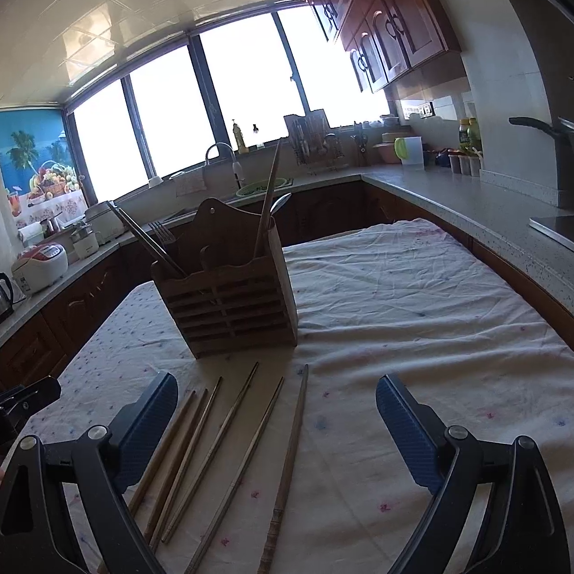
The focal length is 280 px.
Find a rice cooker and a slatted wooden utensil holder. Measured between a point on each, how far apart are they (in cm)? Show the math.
Rice cooker: pixel (39, 266), depth ≈ 94.2 cm
Slatted wooden utensil holder: pixel (233, 302), depth ≈ 30.5 cm
Offset in the image plane ≈ 107.9 cm
Depth offset = 94.2 − 30.5 = 63.7 cm
Straight-line distance = √(offset in the image plane² + depth offset²) = √(107.9² + 63.7²) = 125.3 cm
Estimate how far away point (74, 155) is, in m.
1.735
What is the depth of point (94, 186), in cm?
195.2
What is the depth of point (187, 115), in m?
1.694
